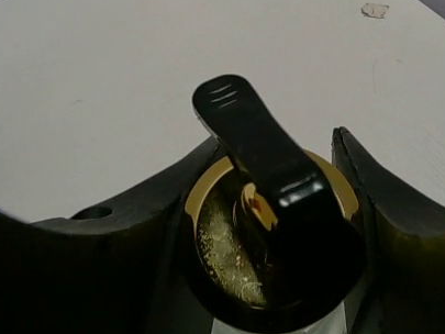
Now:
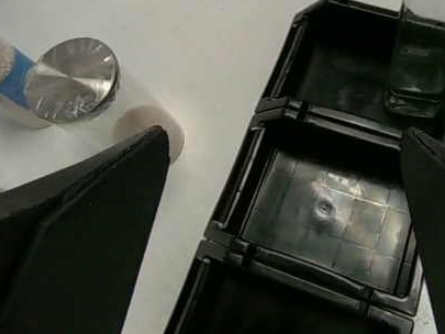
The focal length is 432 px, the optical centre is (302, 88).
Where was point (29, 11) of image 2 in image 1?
[3, 184]
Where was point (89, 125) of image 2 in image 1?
out of view
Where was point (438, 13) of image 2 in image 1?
out of view
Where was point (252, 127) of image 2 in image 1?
out of view
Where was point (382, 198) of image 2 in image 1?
out of view
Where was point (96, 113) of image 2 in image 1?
out of view
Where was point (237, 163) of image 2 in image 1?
out of view
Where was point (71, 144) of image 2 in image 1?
out of view
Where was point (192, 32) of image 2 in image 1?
hidden
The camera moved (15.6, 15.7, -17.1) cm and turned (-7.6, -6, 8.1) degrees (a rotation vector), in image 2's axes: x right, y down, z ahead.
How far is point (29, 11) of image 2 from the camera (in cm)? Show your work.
Match in image 1: (3, 184)
Lens distortion: small
Without the rotation = (3, 184) rotated by (7.6, 6, -8.1) degrees = (83, 156)
Shift in y = 156 - 11 = 145 px
Pixels from centre = 156 - 88 = 68 px
Depth = (focal length * move down - pixels from centre * move ahead) / shift = (432 * 15.7 - 68 * (-17.1)) / 145 = (6782.4 - (-1162.8)) / 145 = 7945.2 / 145 = 54.8 cm
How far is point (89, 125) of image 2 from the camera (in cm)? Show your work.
Match in image 1: out of view, so can't triangulate
Depth by eye: about 31.4 cm
